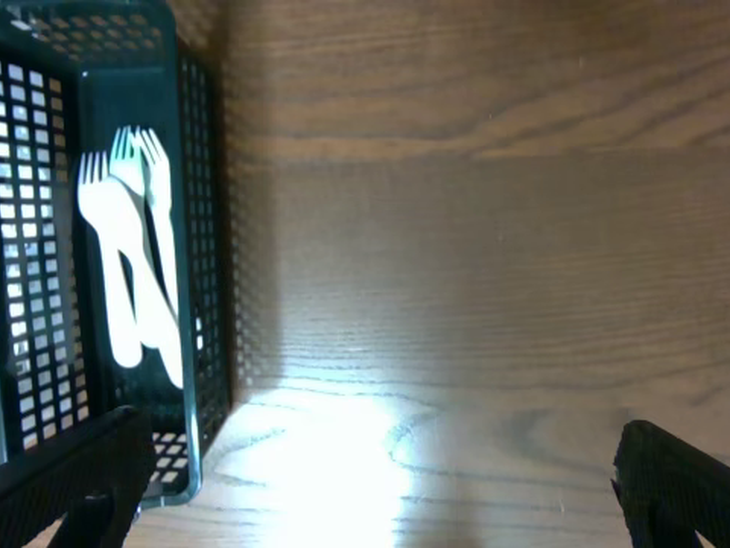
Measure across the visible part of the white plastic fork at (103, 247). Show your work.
Actual size ≈ 15.7 cm
Edges: (86, 154), (126, 366)
Apparent size = √((126 − 86)² + (366 − 154)²) = 216 px
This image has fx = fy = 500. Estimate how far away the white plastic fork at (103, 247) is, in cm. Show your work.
Depth = focal length × actual size / apparent size = 500 × 15.7 / 216 = 36.3 cm
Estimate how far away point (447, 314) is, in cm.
35.2
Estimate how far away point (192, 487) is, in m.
0.28
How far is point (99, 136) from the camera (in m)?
0.35
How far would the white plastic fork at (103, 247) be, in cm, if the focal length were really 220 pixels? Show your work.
Depth = focal length × actual size / apparent size = 220 × 15.7 / 216 = 16.0 cm
